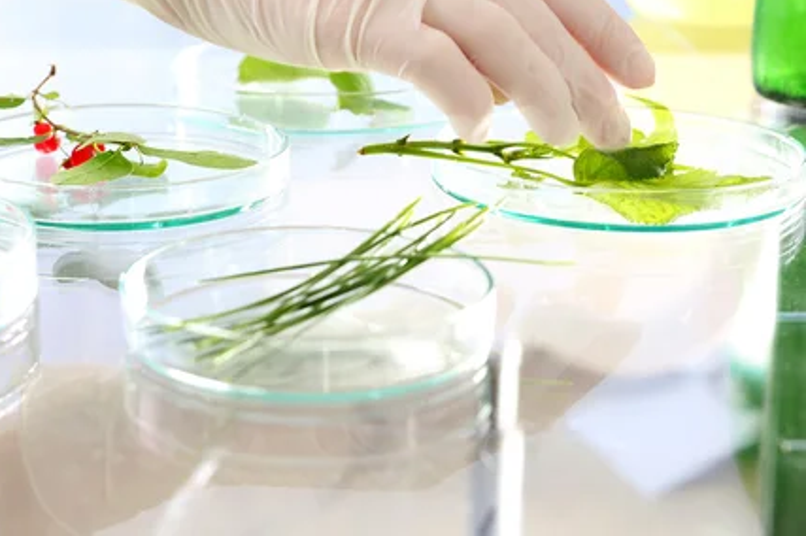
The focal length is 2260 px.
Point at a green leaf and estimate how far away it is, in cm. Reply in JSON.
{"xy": [667, 201], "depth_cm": 66.7}
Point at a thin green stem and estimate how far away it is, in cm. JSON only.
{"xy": [467, 161], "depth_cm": 69.0}
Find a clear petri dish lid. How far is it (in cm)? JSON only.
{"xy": [318, 351], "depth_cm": 57.7}
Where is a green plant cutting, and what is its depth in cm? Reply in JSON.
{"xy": [597, 170], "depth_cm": 68.0}
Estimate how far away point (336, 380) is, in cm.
56.8
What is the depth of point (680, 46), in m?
0.940
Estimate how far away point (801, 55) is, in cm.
83.5
